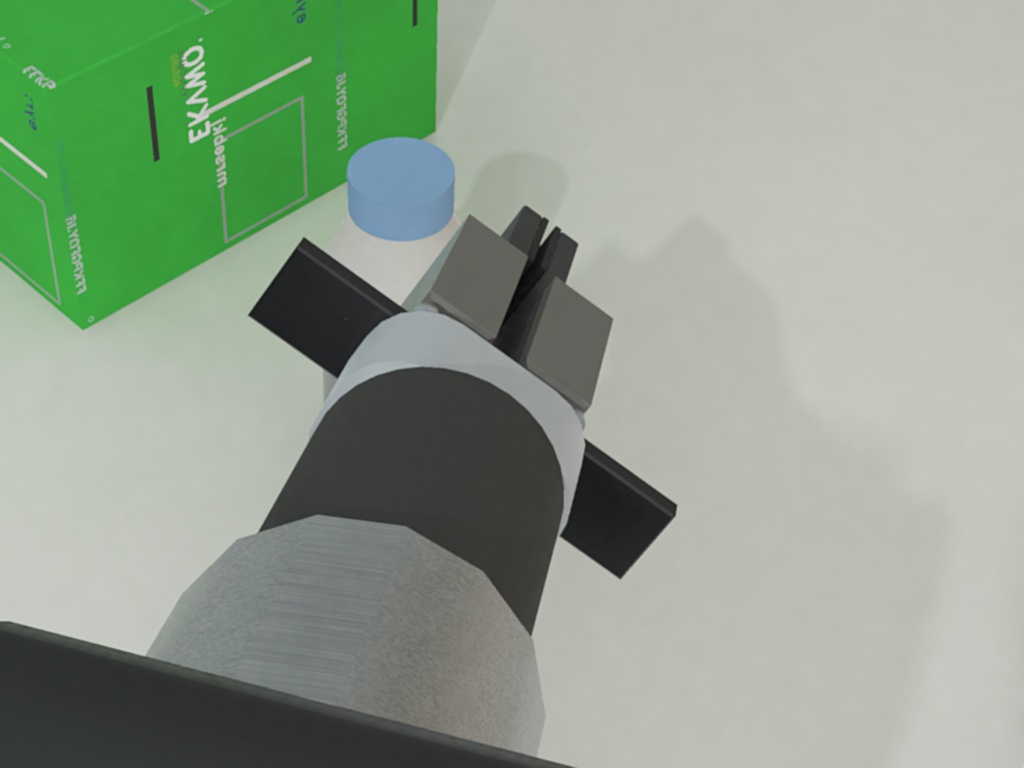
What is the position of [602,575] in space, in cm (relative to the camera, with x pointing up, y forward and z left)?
(-5.8, 61.0, -2.7)

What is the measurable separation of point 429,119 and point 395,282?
0.199m

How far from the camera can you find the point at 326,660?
245 mm

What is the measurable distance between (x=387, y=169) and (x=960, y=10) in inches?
14.20

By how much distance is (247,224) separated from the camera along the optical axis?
709 millimetres

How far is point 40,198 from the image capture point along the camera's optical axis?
2.127ft

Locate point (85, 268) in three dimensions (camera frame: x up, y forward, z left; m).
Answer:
(0.038, 0.660, 0.139)

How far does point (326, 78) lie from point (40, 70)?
0.383ft

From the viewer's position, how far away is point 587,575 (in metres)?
0.610

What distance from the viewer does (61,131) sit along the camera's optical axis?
2.032ft

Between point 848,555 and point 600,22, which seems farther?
point 600,22

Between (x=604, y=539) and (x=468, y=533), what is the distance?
94mm

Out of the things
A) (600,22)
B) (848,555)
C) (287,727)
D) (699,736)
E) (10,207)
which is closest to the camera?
(287,727)

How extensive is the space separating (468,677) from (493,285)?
15.3 cm

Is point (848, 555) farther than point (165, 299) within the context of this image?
No

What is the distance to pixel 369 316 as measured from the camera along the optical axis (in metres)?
0.376

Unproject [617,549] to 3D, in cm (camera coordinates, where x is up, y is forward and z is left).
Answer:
(-3.2, 38.7, -2.0)

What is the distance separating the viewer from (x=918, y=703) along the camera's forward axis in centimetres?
58.1

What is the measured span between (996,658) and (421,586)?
365 mm

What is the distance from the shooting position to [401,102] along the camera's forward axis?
735mm

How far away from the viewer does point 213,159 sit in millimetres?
677

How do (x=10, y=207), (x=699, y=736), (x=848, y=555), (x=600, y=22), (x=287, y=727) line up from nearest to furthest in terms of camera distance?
(x=287, y=727), (x=699, y=736), (x=848, y=555), (x=10, y=207), (x=600, y=22)
